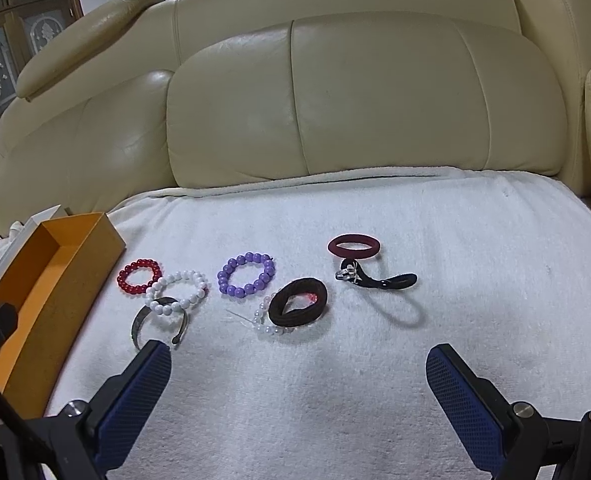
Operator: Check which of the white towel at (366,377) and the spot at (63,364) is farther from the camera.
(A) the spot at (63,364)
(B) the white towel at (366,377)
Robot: A
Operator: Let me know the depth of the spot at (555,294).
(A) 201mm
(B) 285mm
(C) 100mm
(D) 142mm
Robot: A
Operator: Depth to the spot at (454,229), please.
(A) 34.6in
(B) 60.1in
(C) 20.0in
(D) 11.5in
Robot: D
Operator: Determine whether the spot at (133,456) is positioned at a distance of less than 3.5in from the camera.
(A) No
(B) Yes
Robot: A
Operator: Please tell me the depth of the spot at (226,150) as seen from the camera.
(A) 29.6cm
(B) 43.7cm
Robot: B
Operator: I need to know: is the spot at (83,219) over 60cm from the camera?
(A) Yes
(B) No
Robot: B
